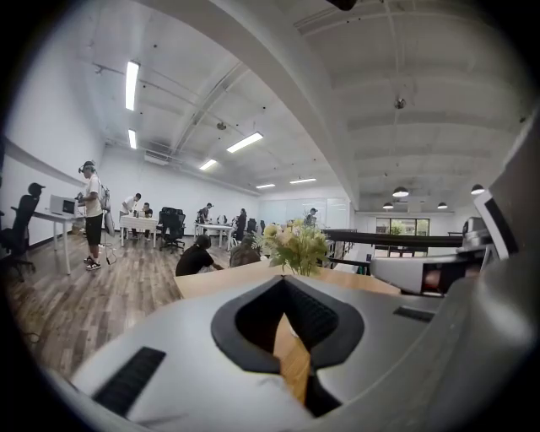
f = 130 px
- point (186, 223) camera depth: 4.314 meters
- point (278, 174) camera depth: 5.881 meters
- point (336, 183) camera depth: 5.118 meters
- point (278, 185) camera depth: 5.823 meters
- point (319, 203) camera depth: 5.225 meters
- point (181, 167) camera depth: 3.966 meters
